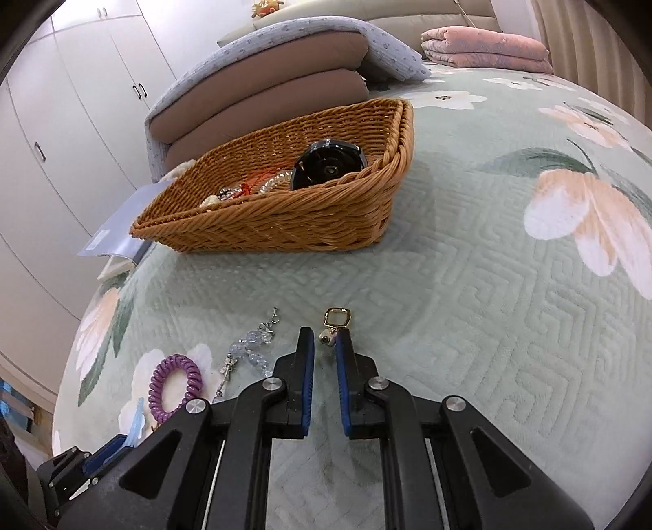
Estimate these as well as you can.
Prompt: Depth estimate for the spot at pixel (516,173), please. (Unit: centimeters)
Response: 16.5 cm

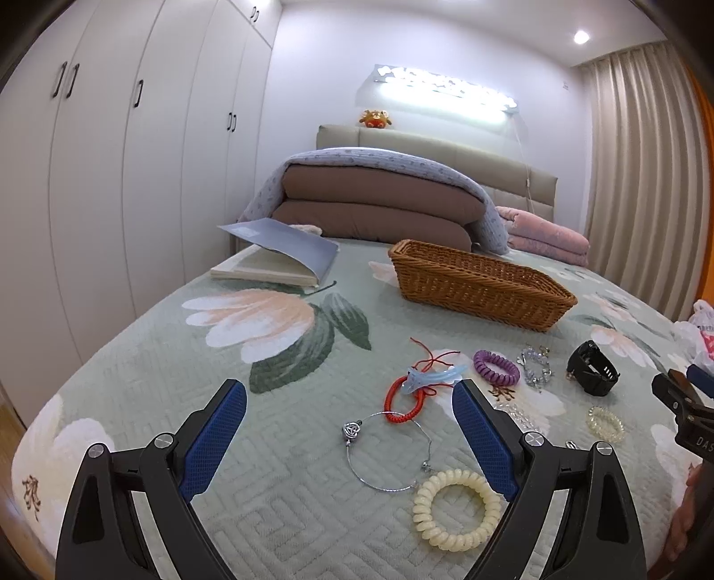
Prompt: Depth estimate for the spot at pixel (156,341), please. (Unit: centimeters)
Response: 22.7 cm

